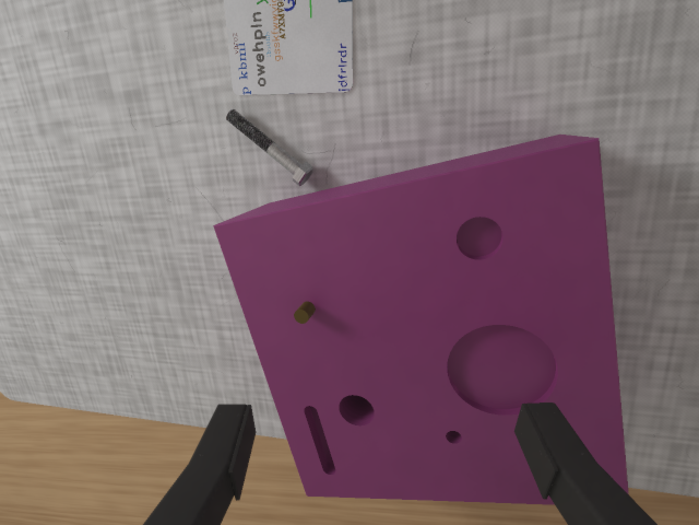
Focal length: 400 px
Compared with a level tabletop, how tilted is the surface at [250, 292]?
0 deg
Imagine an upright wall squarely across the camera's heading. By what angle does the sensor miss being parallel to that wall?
66 deg
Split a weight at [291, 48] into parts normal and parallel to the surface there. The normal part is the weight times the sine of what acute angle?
90 deg
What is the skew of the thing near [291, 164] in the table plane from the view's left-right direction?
37 deg
